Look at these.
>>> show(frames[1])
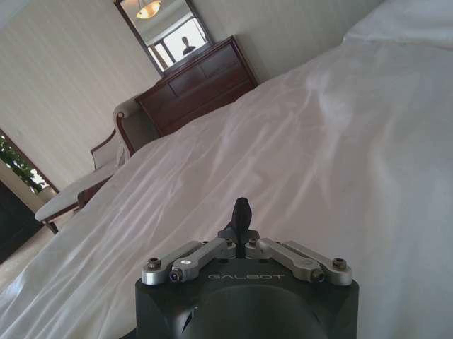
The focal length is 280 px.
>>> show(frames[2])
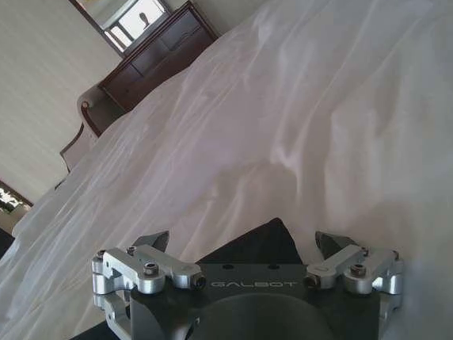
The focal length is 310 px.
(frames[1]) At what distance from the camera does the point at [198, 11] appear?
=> Somewhere near 9.3 ft.
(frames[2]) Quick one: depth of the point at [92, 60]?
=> Depth: 10.6 ft.
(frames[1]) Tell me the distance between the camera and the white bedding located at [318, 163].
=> 1.3 ft.
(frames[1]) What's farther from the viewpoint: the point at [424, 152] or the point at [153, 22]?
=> The point at [153, 22] is farther.
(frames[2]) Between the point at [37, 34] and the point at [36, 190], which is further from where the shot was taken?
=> My answer is the point at [36, 190].
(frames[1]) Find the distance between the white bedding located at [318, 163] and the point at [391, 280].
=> It's about 0.7 ft.
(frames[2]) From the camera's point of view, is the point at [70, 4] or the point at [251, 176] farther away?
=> The point at [70, 4] sits farther back.
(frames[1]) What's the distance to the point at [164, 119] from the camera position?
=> About 9.4 ft.
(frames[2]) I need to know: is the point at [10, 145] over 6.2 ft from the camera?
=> yes
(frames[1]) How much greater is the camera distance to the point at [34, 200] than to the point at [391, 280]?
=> Depth difference is 14.2 ft.
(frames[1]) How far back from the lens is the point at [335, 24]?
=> It's roughly 9.1 ft from the lens.
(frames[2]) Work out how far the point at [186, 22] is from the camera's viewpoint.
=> That's 8.7 ft.
